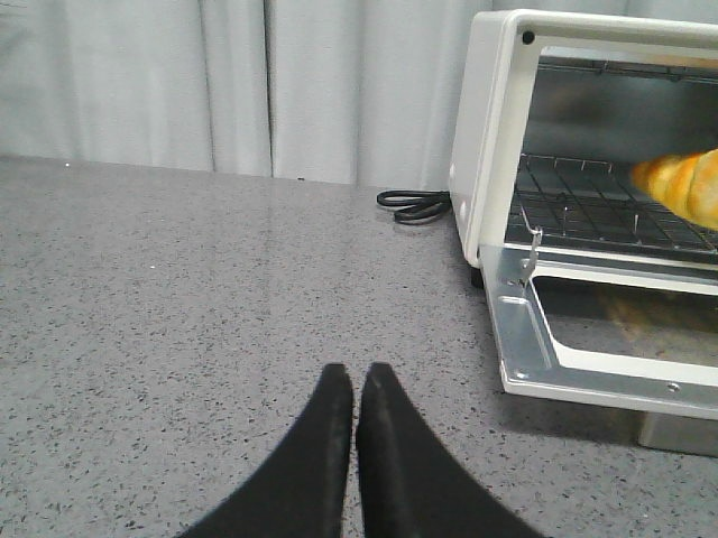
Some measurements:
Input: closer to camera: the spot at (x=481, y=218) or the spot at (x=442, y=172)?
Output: The spot at (x=481, y=218)
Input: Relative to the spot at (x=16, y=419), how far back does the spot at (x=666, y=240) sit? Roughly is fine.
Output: Roughly 199 millimeters
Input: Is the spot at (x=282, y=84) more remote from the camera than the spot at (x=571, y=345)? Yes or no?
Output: Yes
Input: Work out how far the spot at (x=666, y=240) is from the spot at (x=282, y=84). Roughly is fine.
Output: Roughly 425 millimeters
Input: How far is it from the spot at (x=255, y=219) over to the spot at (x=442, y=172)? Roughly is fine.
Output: Roughly 243 millimeters
